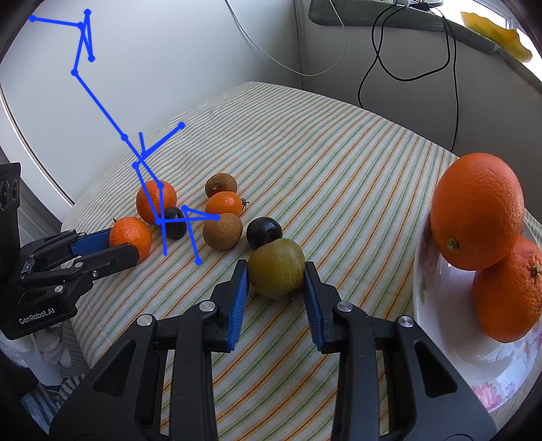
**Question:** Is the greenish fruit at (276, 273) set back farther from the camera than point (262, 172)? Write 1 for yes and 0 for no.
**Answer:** 0

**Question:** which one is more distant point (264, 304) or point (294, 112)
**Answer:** point (294, 112)

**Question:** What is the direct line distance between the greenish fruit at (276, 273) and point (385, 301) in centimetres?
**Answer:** 7.2 cm

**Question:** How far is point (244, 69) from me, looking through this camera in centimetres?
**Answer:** 35.7 cm

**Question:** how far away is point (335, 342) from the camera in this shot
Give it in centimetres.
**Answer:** 6.4 cm

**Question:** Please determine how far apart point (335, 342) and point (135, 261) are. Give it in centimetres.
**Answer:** 13.9 cm

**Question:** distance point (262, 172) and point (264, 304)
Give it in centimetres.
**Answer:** 11.8 cm

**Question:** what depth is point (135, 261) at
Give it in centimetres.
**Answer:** 12.6 cm

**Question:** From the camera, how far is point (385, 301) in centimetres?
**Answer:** 10.8 cm

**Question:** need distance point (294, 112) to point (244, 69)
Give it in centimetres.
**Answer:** 21.7 cm

